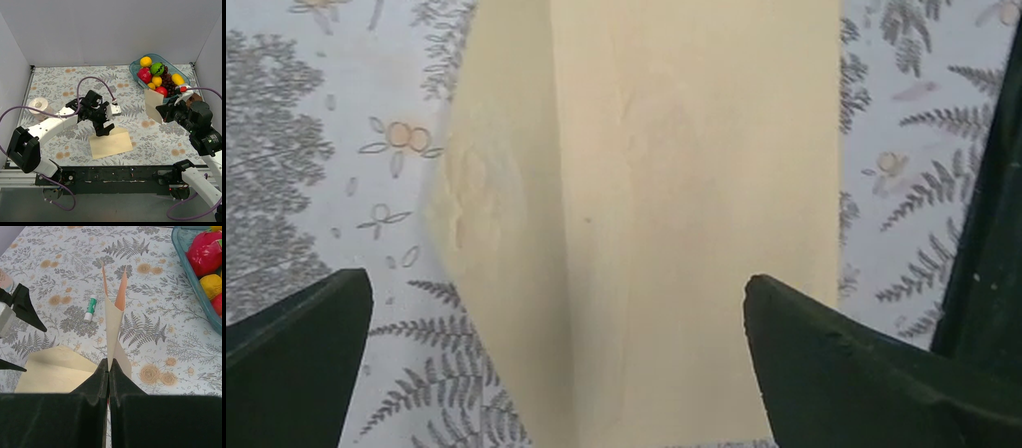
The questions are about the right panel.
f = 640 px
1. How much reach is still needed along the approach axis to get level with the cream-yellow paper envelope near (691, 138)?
~3.9 in
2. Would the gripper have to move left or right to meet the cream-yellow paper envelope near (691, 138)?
right
